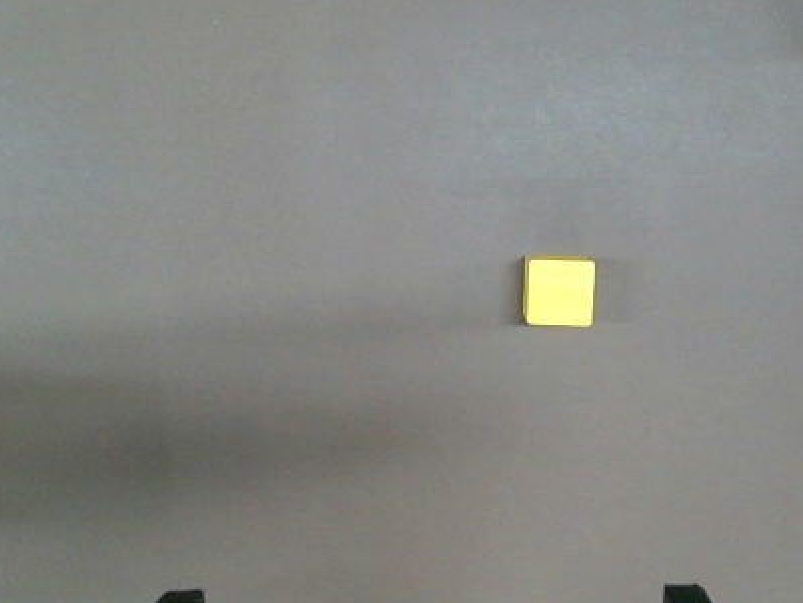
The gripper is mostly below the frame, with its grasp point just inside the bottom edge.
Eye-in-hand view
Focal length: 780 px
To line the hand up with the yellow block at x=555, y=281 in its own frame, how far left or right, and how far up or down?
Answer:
Right: 6.6 centimeters; up: 3.9 centimeters.
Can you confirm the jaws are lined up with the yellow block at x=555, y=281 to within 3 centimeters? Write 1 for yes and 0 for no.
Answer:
0
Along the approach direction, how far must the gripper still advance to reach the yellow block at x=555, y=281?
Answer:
43.2 centimeters.
